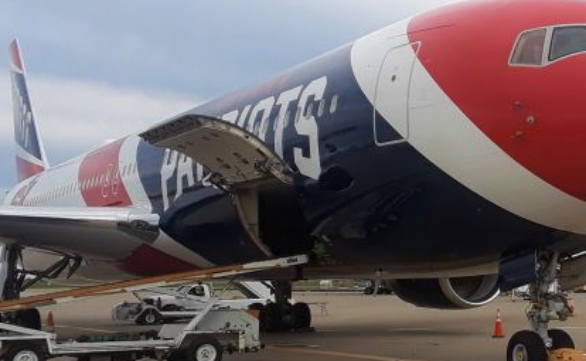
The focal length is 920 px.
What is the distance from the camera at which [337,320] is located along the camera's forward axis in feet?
72.3

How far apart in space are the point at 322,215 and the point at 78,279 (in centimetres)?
1045

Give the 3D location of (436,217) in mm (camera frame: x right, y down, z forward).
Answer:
(1453, 372, 9307)

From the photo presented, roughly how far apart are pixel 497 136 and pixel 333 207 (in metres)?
2.39

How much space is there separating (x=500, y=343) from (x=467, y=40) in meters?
7.19

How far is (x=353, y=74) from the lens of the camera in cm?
1034

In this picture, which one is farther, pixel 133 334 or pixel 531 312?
pixel 133 334

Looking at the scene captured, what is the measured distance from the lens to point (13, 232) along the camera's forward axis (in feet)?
47.7

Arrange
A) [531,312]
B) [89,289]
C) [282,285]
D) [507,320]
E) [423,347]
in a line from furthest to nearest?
[507,320]
[282,285]
[423,347]
[89,289]
[531,312]

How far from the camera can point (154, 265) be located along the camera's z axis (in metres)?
14.9

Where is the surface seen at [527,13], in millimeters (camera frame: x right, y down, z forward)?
(2299, -1639, 8983)

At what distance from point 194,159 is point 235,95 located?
2.93 m

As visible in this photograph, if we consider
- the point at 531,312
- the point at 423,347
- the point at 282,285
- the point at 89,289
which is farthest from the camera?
the point at 282,285

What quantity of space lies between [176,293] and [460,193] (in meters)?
13.5

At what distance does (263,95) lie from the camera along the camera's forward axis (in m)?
12.5

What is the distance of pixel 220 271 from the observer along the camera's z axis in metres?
11.2

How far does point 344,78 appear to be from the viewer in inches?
412

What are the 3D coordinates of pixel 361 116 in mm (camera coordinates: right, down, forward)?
(736, -683, 9848)

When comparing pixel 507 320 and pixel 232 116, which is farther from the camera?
pixel 507 320

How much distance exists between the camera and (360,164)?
9757 mm

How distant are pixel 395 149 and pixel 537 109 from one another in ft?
5.36

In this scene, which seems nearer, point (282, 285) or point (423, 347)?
point (423, 347)

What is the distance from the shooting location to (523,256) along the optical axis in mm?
9423
